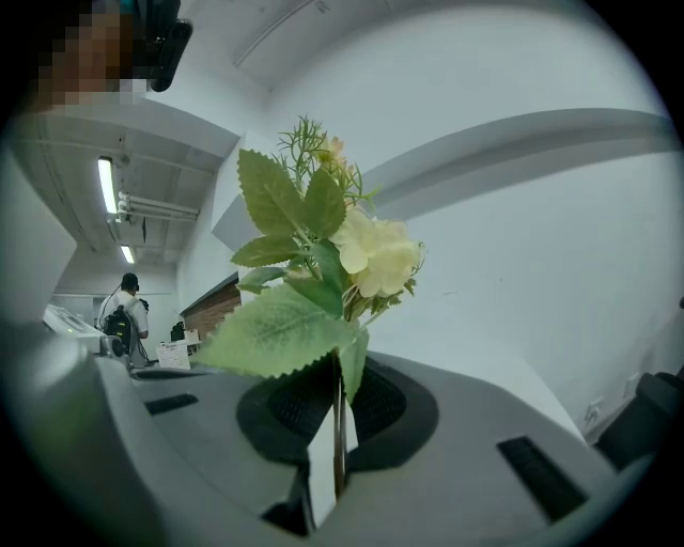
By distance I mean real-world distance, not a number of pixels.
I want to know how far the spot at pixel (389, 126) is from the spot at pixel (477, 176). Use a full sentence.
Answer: The estimated distance from the spot at pixel (477, 176) to the spot at pixel (389, 126) is 263 mm.
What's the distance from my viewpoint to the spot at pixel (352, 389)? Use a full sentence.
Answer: The camera is separated from the spot at pixel (352, 389) by 75 mm.
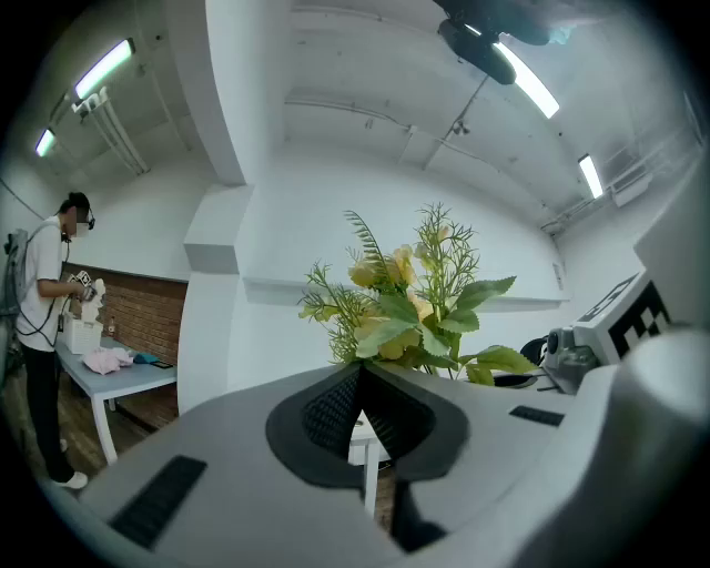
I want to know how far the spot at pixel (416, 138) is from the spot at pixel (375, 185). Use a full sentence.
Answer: The estimated distance from the spot at pixel (375, 185) to the spot at pixel (416, 138) is 773 mm.
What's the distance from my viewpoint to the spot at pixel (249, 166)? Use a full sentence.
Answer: The camera is separated from the spot at pixel (249, 166) by 1054 mm.
